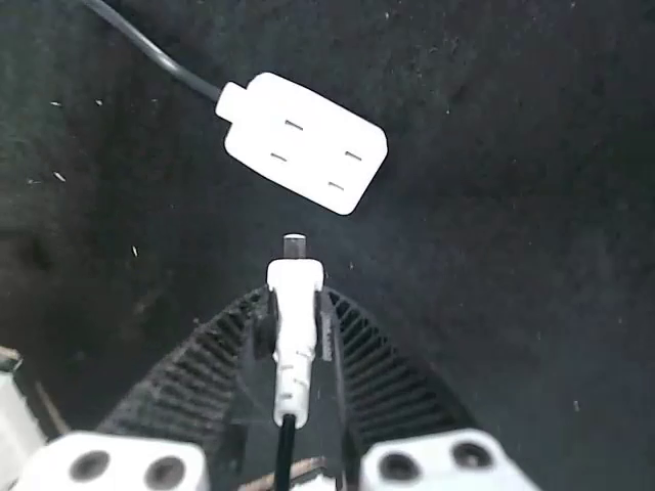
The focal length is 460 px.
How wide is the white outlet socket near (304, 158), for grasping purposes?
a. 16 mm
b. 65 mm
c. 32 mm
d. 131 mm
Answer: c
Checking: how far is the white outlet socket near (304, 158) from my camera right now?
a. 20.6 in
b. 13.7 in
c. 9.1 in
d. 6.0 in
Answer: d
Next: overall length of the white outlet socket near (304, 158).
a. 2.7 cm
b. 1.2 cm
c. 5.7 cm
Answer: c
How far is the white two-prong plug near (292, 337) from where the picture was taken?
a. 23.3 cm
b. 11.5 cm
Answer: b
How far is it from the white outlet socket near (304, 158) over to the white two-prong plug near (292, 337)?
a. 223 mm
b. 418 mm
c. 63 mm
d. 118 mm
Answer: c
